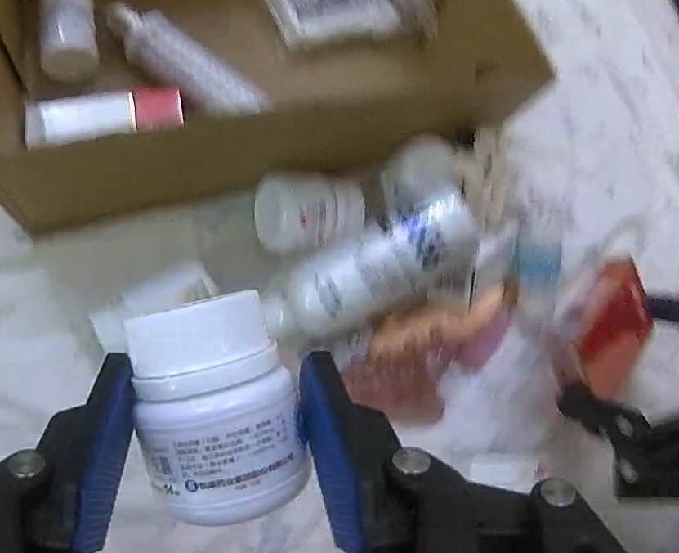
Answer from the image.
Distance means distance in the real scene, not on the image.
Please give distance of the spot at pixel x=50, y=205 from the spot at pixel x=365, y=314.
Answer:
roughly 6.2 inches
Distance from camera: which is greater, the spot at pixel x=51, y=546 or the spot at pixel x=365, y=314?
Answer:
The spot at pixel x=365, y=314, I'd say.
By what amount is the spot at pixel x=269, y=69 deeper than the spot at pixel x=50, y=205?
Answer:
3.7 inches, approximately.
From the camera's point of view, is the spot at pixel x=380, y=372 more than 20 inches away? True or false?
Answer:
False
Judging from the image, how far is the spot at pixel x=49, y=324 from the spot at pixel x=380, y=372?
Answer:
~6.7 inches
